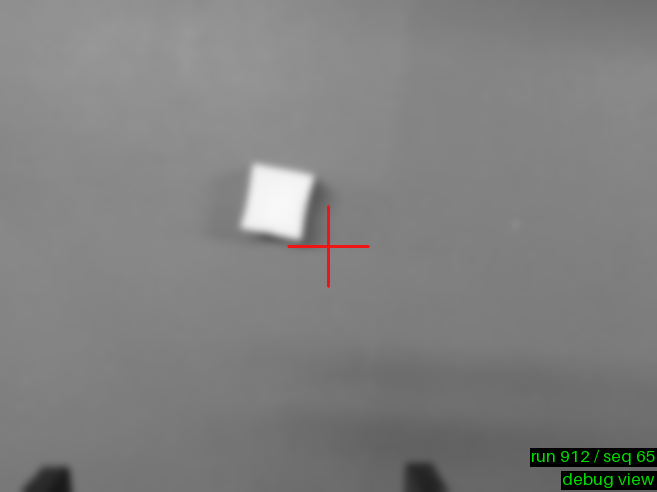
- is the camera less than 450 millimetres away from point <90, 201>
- no
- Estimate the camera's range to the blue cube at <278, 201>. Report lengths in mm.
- 542 millimetres
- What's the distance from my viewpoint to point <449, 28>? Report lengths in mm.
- 578 millimetres
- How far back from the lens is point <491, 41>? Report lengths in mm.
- 581 millimetres
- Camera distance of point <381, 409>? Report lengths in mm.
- 617 millimetres
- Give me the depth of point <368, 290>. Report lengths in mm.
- 602 millimetres
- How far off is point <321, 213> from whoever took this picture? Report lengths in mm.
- 593 millimetres
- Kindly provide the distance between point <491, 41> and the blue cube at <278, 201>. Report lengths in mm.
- 260 millimetres
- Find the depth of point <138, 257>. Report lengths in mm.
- 590 millimetres
